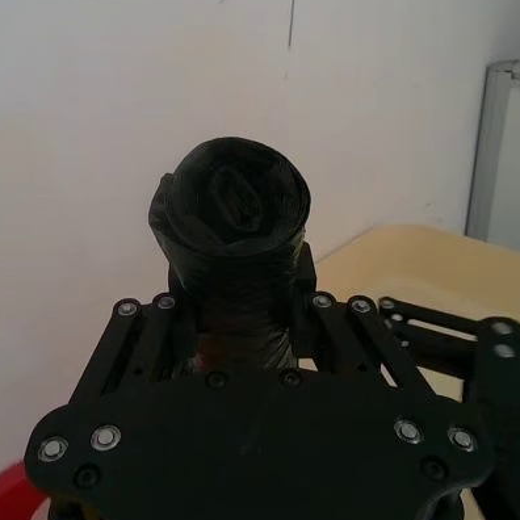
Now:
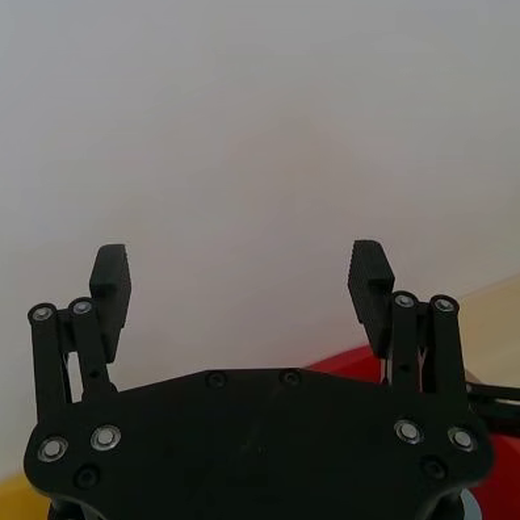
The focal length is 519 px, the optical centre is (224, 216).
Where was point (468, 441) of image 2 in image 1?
on the gripper
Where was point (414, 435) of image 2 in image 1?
on the gripper
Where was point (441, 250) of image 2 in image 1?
hidden
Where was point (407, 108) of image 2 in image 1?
[133, 132]
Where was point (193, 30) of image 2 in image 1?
out of view
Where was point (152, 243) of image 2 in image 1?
out of view
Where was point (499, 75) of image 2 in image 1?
[230, 95]
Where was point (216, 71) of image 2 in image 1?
out of view
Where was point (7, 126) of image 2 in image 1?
out of view
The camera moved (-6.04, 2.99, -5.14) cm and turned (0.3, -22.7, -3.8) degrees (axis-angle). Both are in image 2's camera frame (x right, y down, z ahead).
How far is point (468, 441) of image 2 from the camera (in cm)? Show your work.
In image 1: it moves with the camera, so can't triangulate
Estimated depth ≈ 10.4 cm
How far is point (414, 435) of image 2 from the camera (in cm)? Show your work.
In image 1: it moves with the camera, so can't triangulate
Estimated depth ≈ 10.6 cm
